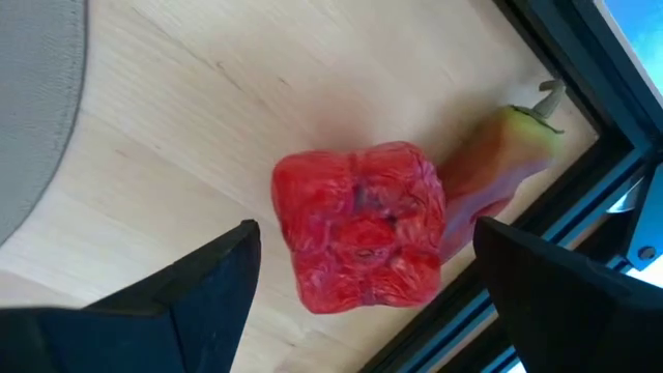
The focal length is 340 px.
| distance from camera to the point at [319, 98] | 0.156 meters |
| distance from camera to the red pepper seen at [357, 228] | 0.107 meters |
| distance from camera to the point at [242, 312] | 0.092 meters |
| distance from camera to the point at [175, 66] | 0.141 meters |
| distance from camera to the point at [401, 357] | 0.213 meters |
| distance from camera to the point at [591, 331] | 0.062 meters |
